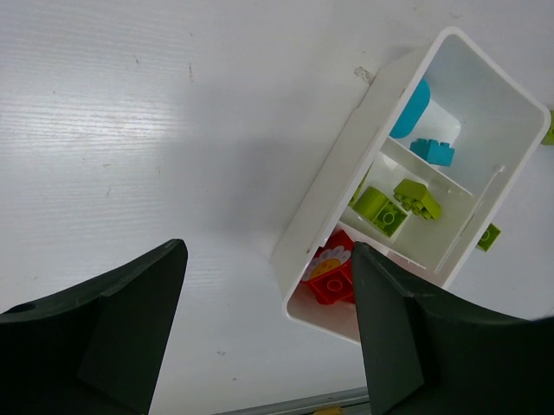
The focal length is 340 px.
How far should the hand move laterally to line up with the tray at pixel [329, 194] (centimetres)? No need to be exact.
5 right
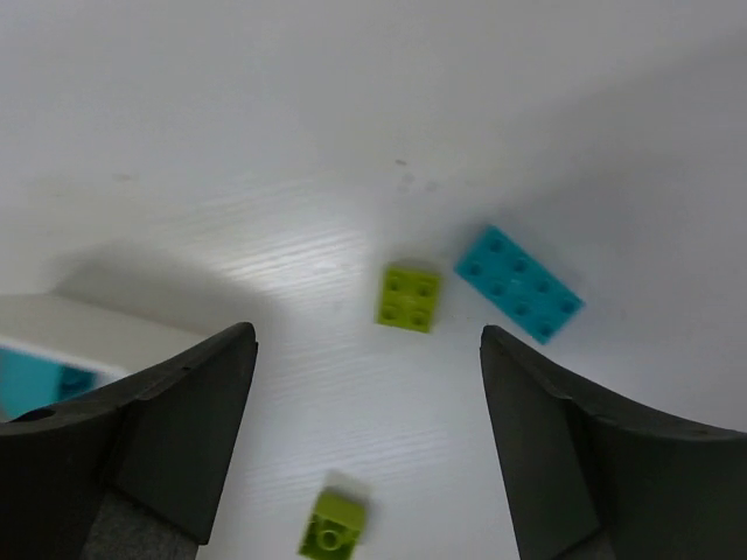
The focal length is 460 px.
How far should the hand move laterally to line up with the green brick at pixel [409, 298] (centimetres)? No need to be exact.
2 right
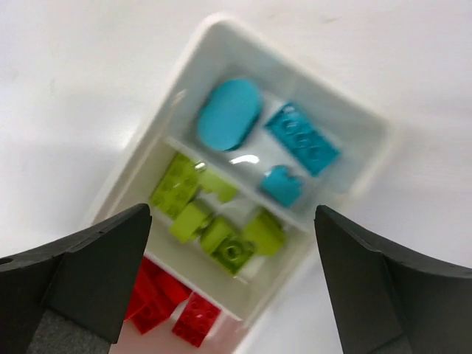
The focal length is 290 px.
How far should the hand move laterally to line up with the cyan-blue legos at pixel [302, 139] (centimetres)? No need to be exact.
6 right
